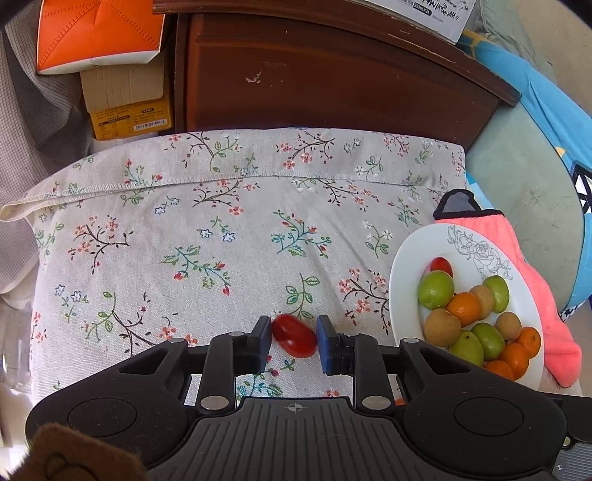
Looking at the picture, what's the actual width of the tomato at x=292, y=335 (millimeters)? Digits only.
20
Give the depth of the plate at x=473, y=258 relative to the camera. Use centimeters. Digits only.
24.4
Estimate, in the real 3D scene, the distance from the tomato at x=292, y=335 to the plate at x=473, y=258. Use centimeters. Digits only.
20.9
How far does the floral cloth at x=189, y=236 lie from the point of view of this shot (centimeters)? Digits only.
20.0
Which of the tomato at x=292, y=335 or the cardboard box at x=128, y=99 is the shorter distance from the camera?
tomato
